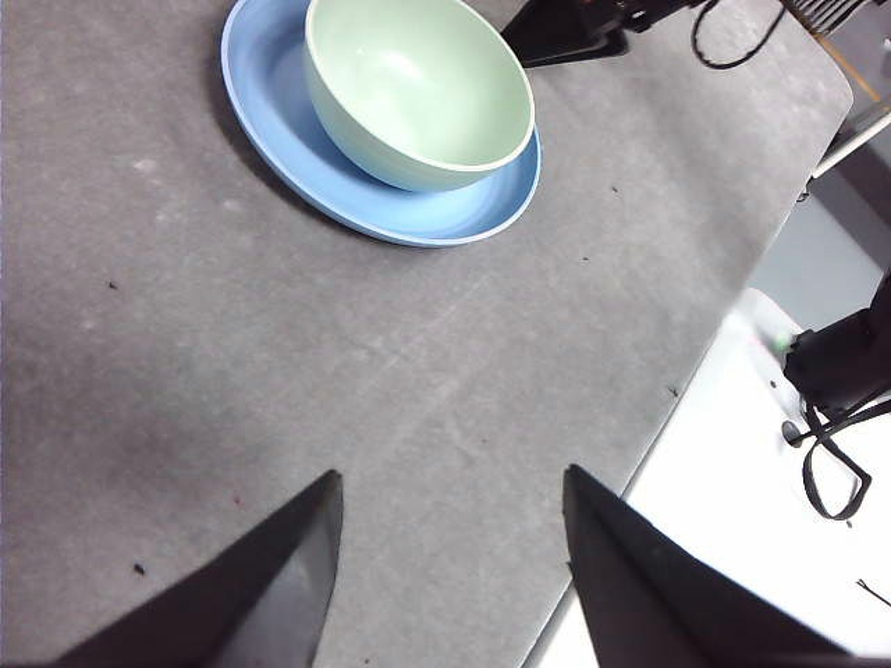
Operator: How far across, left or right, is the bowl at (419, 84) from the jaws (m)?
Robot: It comes to 0.025 m left.
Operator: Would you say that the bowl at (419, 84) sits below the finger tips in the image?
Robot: No.
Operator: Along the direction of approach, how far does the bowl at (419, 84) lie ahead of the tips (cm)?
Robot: Around 34.9 cm to go.
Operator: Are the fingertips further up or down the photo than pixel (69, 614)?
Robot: In the photo, the fingertips appear further up.
